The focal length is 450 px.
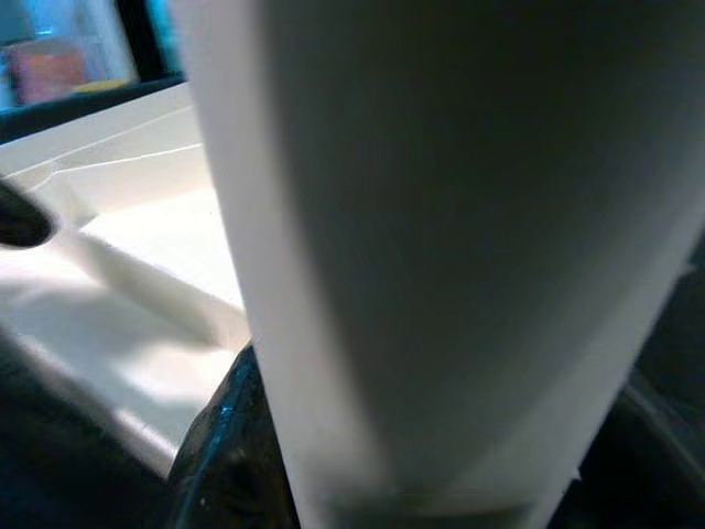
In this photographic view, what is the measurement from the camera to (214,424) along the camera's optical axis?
0.202 feet

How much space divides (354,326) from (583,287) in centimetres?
2.6

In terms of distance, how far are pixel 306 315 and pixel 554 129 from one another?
33mm

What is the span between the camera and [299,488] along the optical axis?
0.062m

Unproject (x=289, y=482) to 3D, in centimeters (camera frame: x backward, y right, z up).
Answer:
(-6.3, -0.9, -3.2)

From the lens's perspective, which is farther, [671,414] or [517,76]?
[671,414]

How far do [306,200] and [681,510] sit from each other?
0.197ft

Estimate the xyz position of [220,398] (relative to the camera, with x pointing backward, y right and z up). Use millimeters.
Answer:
(-66, -20, -21)

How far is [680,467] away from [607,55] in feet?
0.170

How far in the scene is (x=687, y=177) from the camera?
0.047 meters

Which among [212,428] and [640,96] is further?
[212,428]

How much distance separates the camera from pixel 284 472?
2.43 inches

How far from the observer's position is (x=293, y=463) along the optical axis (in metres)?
0.061

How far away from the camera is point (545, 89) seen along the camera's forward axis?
3.8cm

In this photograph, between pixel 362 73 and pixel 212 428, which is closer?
pixel 362 73

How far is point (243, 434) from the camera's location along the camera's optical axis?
0.060 metres

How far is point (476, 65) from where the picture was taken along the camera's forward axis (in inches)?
1.47

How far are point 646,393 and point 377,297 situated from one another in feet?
0.148

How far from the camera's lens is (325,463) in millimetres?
57

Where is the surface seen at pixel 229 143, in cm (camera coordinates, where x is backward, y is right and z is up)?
(-4.9, -1.4, 1.3)
